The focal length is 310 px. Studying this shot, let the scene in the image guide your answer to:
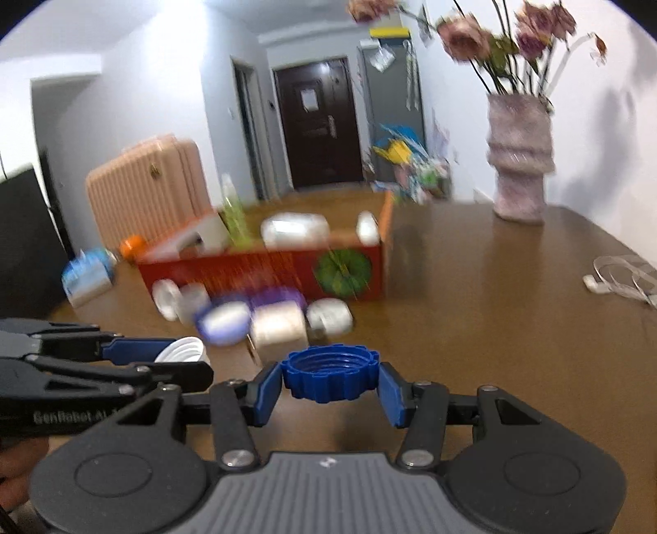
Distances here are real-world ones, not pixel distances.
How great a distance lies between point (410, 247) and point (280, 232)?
190mm

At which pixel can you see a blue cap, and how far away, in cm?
[330, 375], 11.8 cm

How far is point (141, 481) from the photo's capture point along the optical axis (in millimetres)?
41

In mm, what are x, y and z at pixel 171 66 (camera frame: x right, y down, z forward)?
(-1549, -2231, 2027)

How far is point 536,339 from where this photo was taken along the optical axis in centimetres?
22.5

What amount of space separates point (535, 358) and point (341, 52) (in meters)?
4.932

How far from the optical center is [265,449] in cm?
18.1

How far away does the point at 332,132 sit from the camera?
4232 millimetres

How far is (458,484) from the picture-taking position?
0.045 meters

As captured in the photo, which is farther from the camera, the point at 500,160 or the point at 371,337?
the point at 500,160

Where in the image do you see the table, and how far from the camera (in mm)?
[493,327], 251 mm

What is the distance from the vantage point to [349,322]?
11.21 inches

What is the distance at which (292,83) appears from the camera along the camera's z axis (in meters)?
3.857

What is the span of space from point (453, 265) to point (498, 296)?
87 millimetres

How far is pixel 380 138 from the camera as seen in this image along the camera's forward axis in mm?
2650

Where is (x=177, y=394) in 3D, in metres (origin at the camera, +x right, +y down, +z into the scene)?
(-0.047, 0.030, 0.081)

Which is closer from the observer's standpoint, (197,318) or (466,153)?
(197,318)

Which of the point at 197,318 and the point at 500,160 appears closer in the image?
the point at 197,318

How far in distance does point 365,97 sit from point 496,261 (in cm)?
285.1
